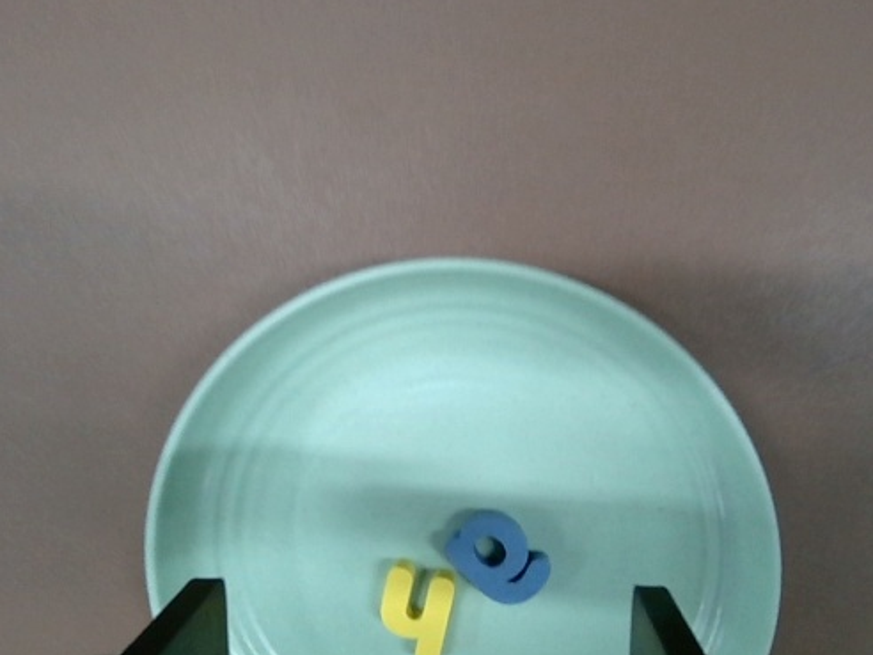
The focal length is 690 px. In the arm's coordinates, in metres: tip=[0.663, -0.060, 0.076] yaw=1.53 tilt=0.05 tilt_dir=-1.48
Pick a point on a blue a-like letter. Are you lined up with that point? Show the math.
Blue a-like letter: pixel (501, 558)
Where the gripper would land: (454, 521)
Offset right in the picture ≈ 0.017 m
Offset up in the picture ≈ -0.013 m
Picture right, in the arm's axes = (cos(yaw), sin(yaw)) = (cos(1.53), sin(1.53)) = (0.041, 0.999)
Picture up, in the arm's axes = (-sin(yaw), cos(yaw)) = (-0.999, 0.041)
Move = offset right × picture right + offset up × picture up = 0.017 × (0.041, 0.999) + (-0.013) × (-0.999, 0.041) = (0.014, 0.016) m
New position = tip + move = (0.663, -0.060) + (0.014, 0.016) = (0.677, -0.044) m
Length of the move = √(0.014² + 0.016²) = 0.021 m
Lined up (within 0.02 m)? 0.021 ≥ 0.02, so no
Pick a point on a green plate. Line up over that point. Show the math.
Green plate: pixel (432, 343)
Where the gripper would land: (454, 521)
Offset right in the picture ≈ -0.004 m
Offset up in the picture ≈ 0.061 m
Picture right, in the arm's axes = (cos(yaw), sin(yaw)) = (cos(1.53), sin(1.53)) = (0.041, 0.999)
Picture up, in the arm's axes = (-sin(yaw), cos(yaw)) = (-0.999, 0.041)
Move = offset right × picture right + offset up × picture up = -0.004 × (0.041, 0.999) + 0.061 × (-0.999, 0.041) = (-0.061, -0.001) m
New position = tip + move = (0.663, -0.060) + (-0.061, -0.001) = (0.602, -0.061) m
Length of the move = √((-0.061)² + (-0.001)²) = 0.061 m
Lined up already (within 0.02 m)? 0.061 ≥ 0.02, so no
